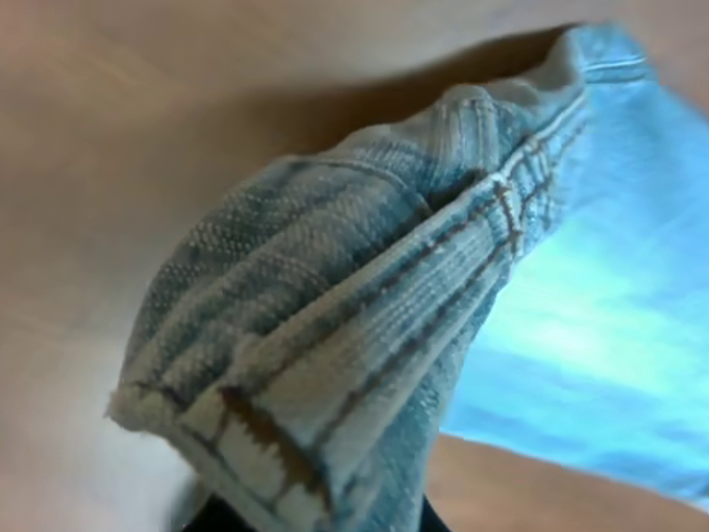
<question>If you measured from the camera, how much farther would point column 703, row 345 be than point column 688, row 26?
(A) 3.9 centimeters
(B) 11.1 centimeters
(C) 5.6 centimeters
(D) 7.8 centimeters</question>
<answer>C</answer>
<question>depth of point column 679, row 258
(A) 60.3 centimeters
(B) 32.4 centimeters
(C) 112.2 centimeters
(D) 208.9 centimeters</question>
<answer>B</answer>
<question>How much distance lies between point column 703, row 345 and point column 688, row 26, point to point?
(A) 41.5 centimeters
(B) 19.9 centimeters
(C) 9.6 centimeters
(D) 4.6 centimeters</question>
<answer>B</answer>
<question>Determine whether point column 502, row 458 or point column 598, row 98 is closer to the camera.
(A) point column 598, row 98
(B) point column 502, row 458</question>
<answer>A</answer>
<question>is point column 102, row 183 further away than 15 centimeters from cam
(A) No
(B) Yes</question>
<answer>B</answer>
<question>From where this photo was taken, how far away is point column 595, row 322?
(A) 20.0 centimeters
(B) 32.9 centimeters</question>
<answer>B</answer>
